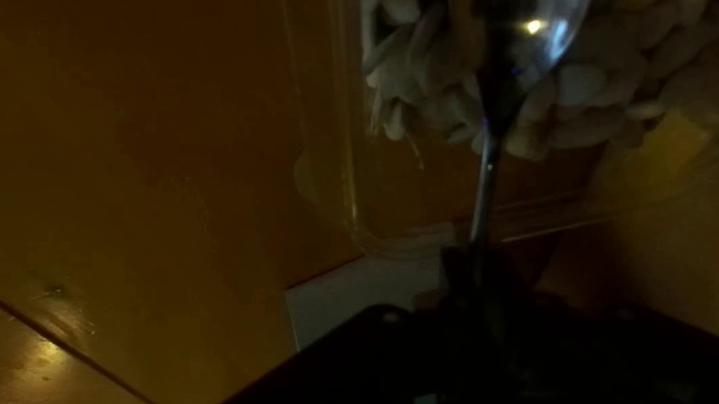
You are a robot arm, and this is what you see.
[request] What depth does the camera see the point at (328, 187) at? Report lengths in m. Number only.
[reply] 0.230
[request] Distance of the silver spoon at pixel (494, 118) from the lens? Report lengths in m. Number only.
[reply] 0.137
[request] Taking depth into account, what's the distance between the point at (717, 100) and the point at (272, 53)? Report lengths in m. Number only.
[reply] 0.156
